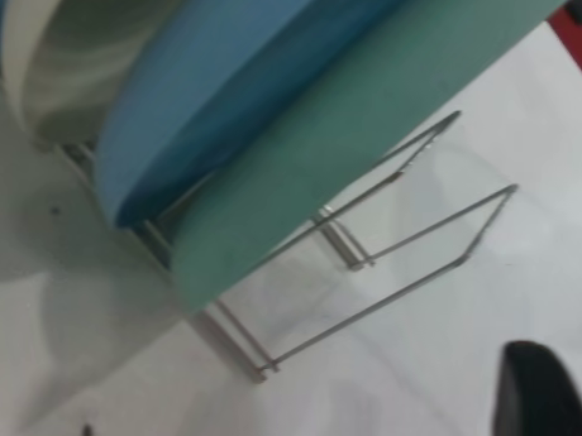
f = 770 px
Prompt: How far apart, point to point, are the surface at (x=137, y=39) and the surface at (x=127, y=335)? Roughly is fine.
Response: Roughly 119 millimeters in a straight line.

Prompt: How much distance separates the camera from the teal-green plate at (x=414, y=99)? Roughly is fine.
Response: I'd estimate 182 millimeters.

Prompt: Which of these two is further from the camera: the surface at (x=432, y=248), the surface at (x=282, y=204)?
Response: That's the surface at (x=432, y=248).

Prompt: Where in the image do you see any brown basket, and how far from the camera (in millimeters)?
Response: I don't see any brown basket in this image.

Prompt: Point to a blue plate.
Response: (x=262, y=48)

Prompt: Going by depth from the camera, is the filled plate rack at (x=414, y=250) the nearer one relative to the surface at (x=117, y=420)?
Response: nope

